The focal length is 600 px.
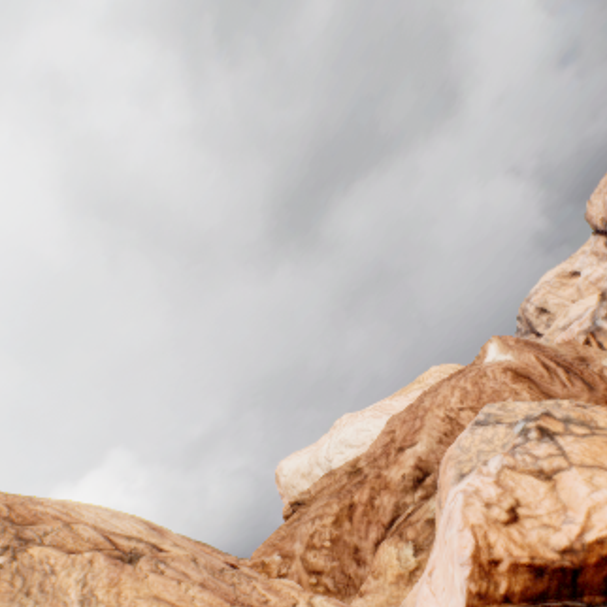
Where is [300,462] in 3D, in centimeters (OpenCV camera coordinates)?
(-5, 1086, 3975)

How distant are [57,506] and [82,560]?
21.4 ft

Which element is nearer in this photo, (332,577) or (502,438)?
(502,438)

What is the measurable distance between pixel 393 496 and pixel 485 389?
214 inches

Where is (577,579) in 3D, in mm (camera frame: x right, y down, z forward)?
(5798, 5832, 11497)

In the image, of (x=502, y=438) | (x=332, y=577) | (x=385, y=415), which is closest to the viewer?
(x=502, y=438)

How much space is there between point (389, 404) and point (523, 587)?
2509 cm

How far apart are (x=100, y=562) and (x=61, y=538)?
326 cm

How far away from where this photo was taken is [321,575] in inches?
761

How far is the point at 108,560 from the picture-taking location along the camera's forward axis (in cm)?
1289

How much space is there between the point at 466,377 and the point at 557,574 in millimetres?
11736

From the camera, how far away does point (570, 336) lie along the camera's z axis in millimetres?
57208

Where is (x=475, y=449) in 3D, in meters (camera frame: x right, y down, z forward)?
(4.96, 4.20, 16.36)

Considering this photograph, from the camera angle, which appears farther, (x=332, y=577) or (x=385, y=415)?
(x=385, y=415)

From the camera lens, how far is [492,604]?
38.3 ft

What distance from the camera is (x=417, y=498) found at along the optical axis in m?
19.8

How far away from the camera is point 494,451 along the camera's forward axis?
620 inches

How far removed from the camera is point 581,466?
1342 cm

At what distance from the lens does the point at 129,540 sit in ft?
57.6

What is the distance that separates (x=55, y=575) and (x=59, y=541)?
2.92 meters

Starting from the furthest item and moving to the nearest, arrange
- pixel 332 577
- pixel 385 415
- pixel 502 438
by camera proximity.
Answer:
pixel 385 415 → pixel 332 577 → pixel 502 438

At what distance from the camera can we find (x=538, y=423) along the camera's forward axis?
15467 mm
